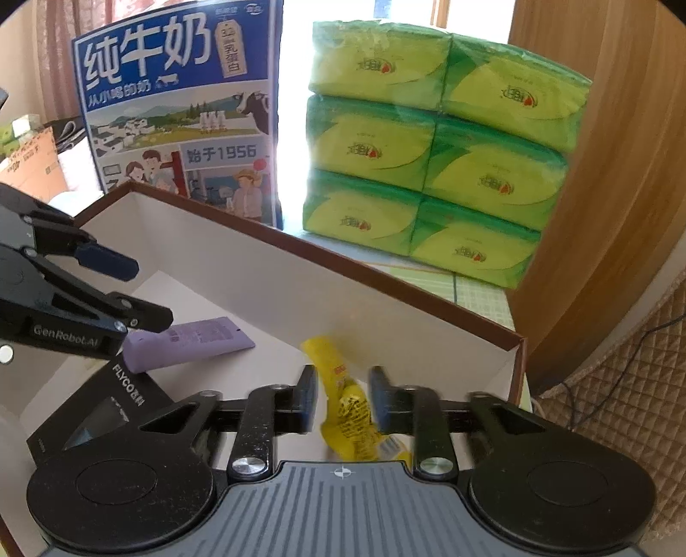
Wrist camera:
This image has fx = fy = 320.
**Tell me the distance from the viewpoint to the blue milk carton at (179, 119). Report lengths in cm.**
25.7

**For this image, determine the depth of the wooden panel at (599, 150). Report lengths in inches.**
12.0

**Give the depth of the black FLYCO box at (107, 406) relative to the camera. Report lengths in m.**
0.171

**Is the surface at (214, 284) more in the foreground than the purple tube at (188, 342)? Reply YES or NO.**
NO

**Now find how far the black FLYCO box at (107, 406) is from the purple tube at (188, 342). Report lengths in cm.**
8.2

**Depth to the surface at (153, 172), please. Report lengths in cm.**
29.3

